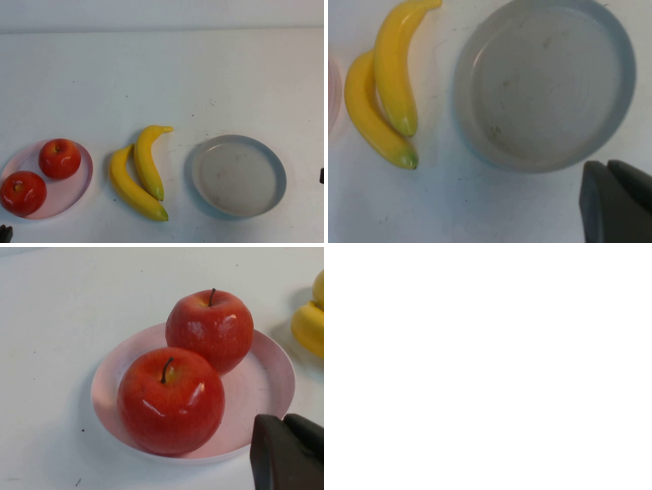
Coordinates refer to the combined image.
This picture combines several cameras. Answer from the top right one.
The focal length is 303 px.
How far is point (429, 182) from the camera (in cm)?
35.6
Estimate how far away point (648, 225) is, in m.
0.076
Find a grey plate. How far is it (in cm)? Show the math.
Pixel: (546, 81)
Edge pixels: (452, 86), (634, 86)
Apparent size = 634 - 452 = 182 px
True size ≈ 19.3 cm
Depth = focal length · true size / apparent size = 303 · 19.3 / 182 = 32.1 cm
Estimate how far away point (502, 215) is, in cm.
31.3
